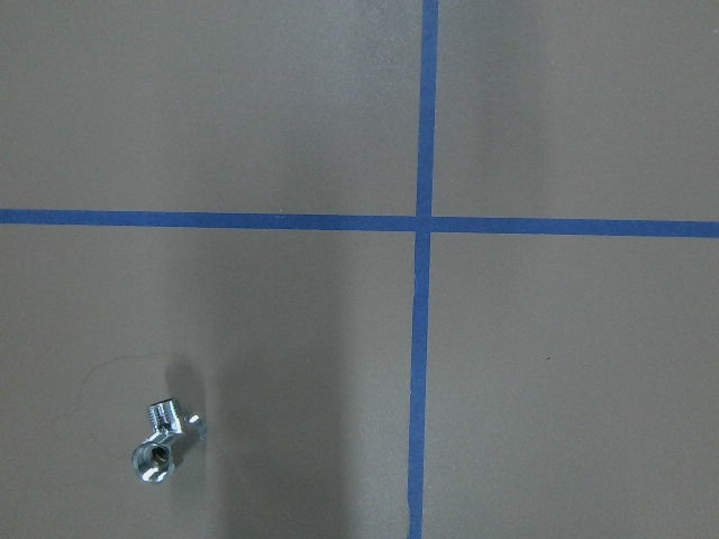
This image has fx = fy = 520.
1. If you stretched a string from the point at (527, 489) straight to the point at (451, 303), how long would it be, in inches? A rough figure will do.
5 in.
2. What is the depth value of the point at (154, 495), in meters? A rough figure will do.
0.35 m.
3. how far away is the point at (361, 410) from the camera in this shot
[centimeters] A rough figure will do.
34 cm.
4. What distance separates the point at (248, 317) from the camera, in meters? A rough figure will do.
0.34 m.
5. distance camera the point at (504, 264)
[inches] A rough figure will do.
13 in.
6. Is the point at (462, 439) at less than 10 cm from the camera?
No.
